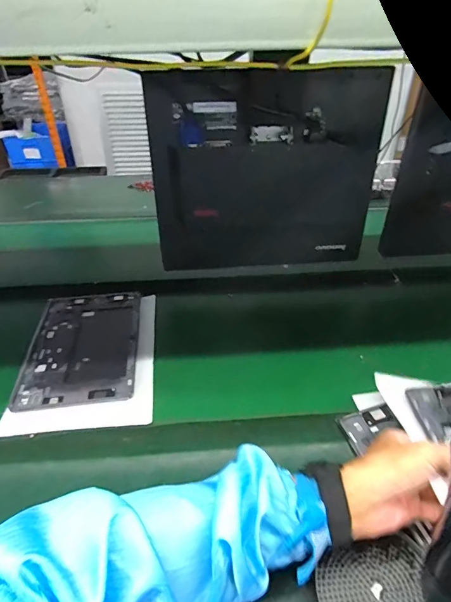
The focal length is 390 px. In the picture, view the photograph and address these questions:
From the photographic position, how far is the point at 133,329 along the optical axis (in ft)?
2.151

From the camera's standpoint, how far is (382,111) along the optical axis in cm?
59.1

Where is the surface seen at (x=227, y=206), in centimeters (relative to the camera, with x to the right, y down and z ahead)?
(0.3, -15.3, 62.5)

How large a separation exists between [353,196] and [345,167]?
0.177ft

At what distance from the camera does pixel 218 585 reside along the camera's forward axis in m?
0.273

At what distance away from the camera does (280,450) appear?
46.9cm

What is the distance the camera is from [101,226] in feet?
3.311

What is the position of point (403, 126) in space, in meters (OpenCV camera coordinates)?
(0.280, -0.275, 0.606)

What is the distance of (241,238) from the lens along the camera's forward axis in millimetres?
668

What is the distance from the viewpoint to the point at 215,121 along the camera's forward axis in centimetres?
58.8

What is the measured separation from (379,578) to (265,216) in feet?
1.662

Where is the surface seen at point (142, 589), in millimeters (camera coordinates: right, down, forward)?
(-54, 187, 250)

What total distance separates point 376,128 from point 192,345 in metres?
0.471

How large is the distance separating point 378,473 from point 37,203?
1.150 meters

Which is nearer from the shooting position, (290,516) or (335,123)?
(290,516)

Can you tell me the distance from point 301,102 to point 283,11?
0.344 metres

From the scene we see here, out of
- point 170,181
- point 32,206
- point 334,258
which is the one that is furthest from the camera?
point 32,206

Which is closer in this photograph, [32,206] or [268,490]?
[268,490]

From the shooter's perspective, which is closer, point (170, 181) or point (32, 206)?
point (170, 181)

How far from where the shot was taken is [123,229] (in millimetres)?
985

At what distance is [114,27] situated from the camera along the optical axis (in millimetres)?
246

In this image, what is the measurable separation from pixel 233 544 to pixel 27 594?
0.129m

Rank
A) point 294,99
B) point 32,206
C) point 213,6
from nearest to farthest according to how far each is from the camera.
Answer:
1. point 213,6
2. point 294,99
3. point 32,206
